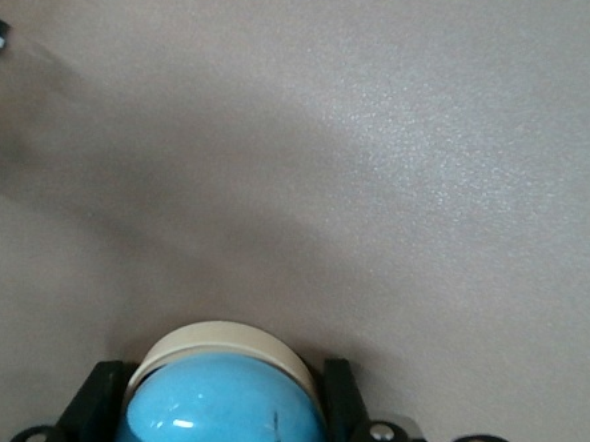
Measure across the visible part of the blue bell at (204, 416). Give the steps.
Physical size ~ 5.2 cm
Opposite edges: (121, 416), (324, 416)
Size in pixels = 324 - 121 = 203 px
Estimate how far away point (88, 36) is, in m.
0.144
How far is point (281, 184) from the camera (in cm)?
14.6
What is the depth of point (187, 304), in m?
0.150
